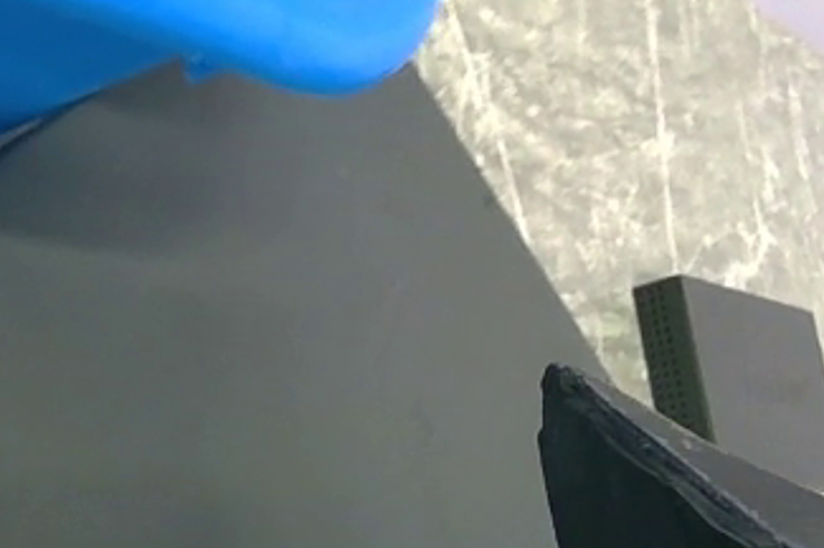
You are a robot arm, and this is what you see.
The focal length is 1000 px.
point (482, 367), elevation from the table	4.4cm
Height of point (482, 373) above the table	4.4cm
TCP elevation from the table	11.1cm
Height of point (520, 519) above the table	4.4cm
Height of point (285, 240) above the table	4.4cm
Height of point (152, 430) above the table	4.4cm
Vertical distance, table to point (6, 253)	4.4cm
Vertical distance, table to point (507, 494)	4.3cm
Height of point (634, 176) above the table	0.0cm
